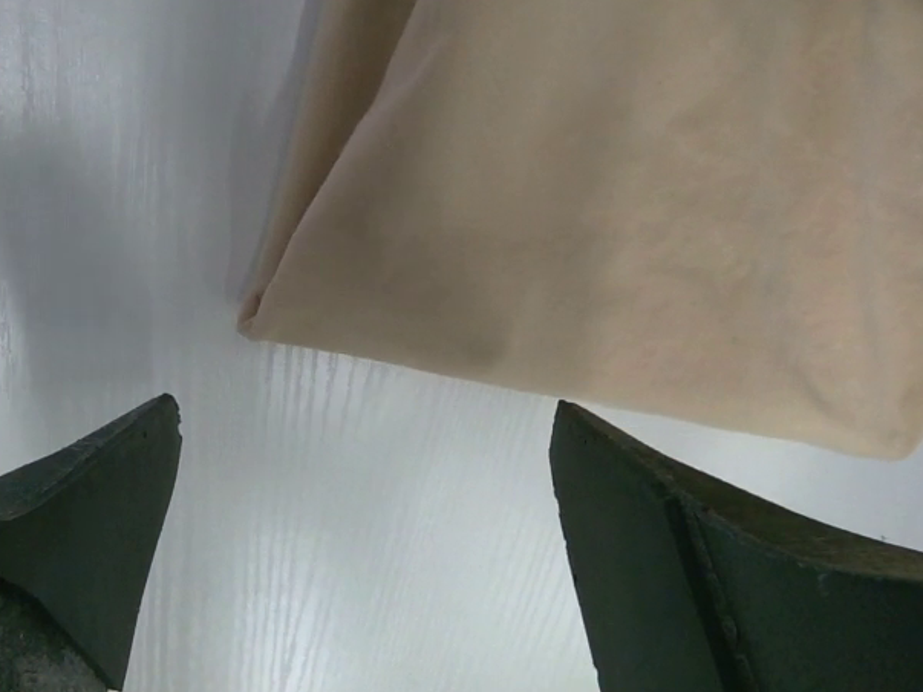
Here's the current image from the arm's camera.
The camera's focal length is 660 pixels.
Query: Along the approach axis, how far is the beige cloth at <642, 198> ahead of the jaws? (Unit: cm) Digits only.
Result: 5
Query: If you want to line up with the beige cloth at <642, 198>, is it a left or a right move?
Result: right
